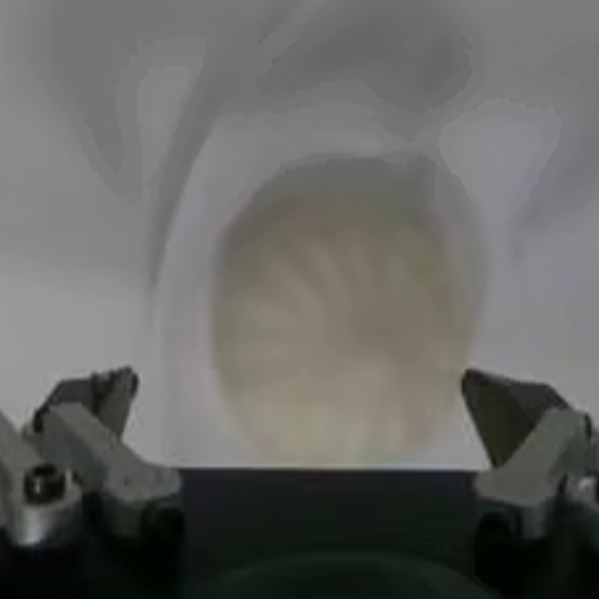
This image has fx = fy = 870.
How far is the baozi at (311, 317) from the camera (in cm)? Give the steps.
True size ~ 8.3 cm
Opposite edges: (211, 339), (456, 287)
Size in the image = sqrt((456 - 211)**2 + (339 - 287)**2) = 250 px
Depth = focal length * true size / size in the image = 870 * 8.3 / 250 = 28.9 cm
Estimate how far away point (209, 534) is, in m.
0.151
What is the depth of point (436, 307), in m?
0.288
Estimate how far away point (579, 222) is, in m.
0.287
